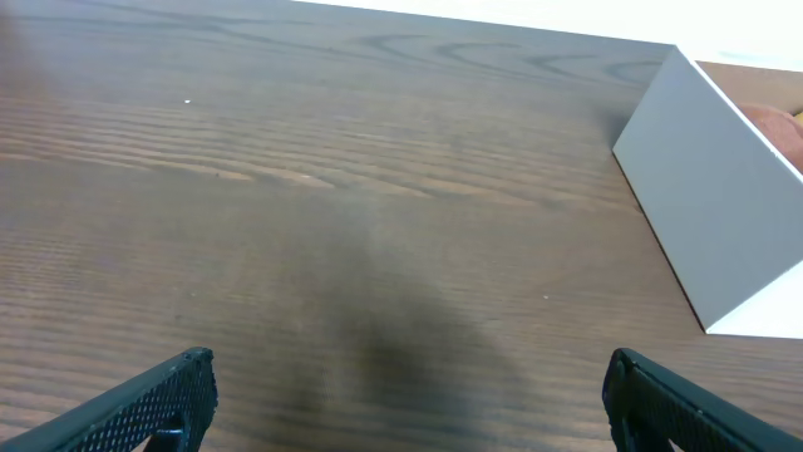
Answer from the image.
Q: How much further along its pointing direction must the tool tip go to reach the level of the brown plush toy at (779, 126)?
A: 18.4 centimetres
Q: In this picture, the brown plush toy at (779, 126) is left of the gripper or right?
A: Right
